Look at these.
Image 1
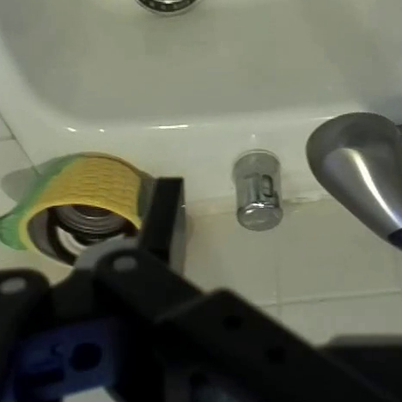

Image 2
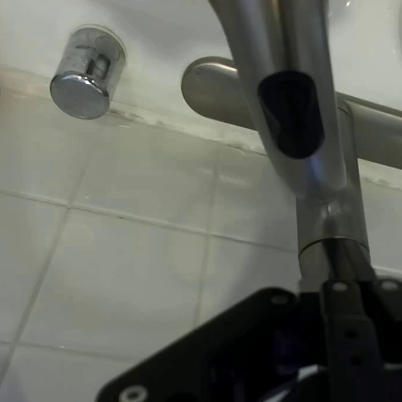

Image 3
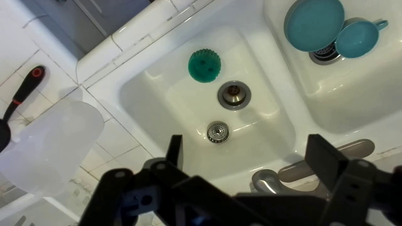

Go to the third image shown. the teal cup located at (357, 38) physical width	3.9 inches
